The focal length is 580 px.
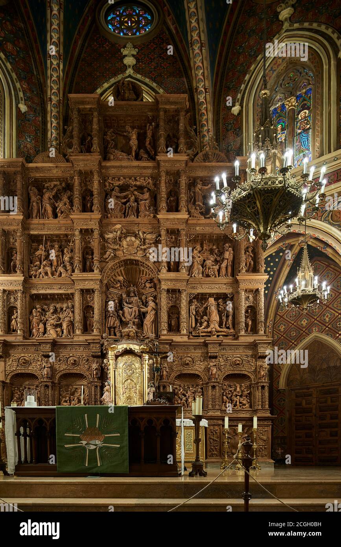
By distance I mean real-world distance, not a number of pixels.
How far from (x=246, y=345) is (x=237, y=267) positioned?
2.15m

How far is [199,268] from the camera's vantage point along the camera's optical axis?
16.1 m

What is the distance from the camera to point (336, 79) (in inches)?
639

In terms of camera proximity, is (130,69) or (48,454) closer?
(48,454)

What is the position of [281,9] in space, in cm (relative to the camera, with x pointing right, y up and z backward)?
(333, 791, -1744)

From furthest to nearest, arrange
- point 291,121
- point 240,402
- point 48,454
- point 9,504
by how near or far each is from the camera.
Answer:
1. point 291,121
2. point 240,402
3. point 48,454
4. point 9,504

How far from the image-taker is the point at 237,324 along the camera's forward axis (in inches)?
615

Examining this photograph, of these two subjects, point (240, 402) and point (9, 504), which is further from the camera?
point (240, 402)

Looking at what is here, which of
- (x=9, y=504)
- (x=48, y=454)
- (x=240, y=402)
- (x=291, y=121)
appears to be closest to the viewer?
(x=9, y=504)

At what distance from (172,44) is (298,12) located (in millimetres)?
4283

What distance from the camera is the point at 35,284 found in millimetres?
15805

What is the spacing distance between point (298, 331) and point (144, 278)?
5884 mm

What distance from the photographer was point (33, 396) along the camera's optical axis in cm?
1157

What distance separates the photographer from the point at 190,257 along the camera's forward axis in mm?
16141

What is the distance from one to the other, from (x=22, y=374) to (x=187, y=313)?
4.62m

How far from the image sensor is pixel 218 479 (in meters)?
9.95

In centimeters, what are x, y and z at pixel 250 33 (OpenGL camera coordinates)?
(253, 755, -1831)

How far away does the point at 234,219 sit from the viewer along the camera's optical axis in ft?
33.9

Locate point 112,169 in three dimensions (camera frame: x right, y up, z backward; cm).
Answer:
(-165, 297, -1659)

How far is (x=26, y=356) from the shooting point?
15125 mm

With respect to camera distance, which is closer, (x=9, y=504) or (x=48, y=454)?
(x=9, y=504)

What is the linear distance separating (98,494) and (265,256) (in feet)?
37.0

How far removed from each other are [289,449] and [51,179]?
11.2 m
